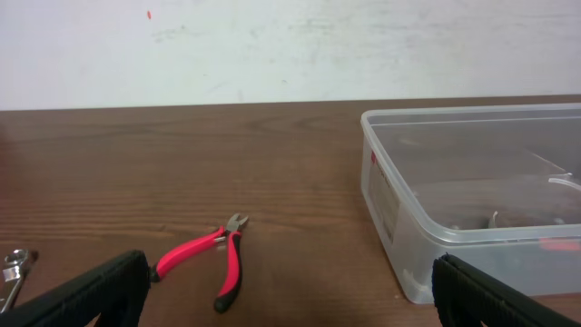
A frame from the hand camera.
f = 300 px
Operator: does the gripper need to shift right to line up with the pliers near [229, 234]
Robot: no
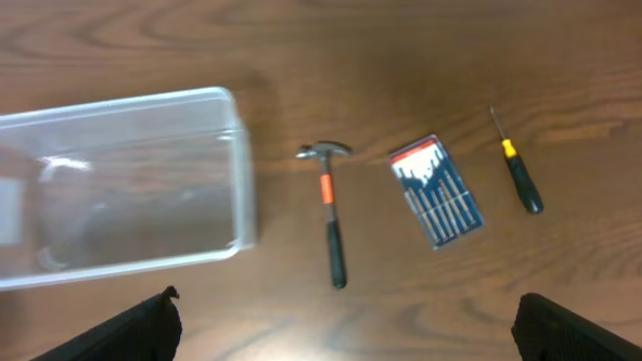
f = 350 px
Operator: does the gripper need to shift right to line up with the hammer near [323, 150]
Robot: no
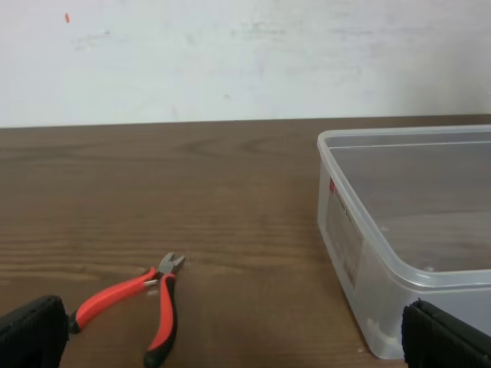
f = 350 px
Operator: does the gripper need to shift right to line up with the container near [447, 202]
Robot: yes
